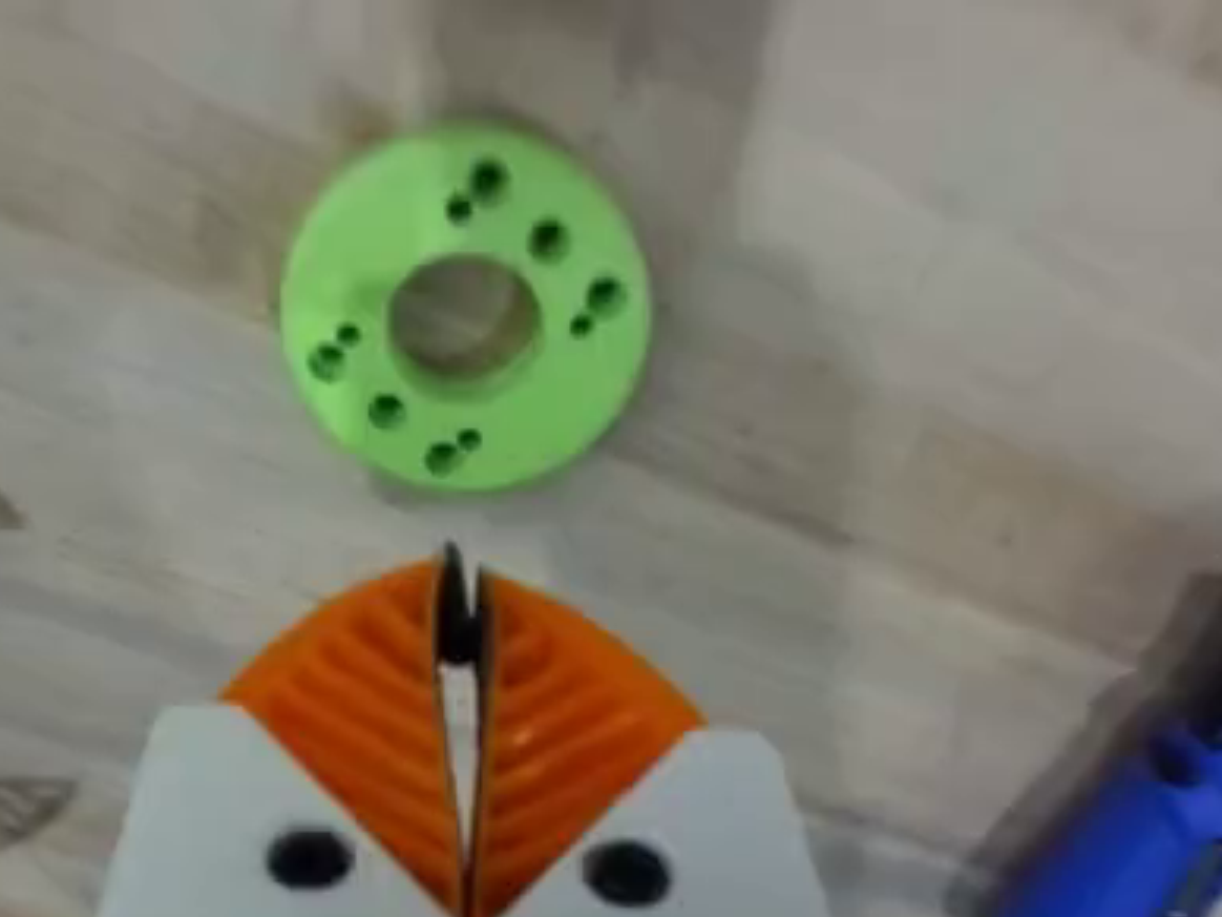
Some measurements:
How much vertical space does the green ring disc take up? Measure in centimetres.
2.1 cm
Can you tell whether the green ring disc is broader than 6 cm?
yes
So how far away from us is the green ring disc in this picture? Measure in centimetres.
25.8 cm
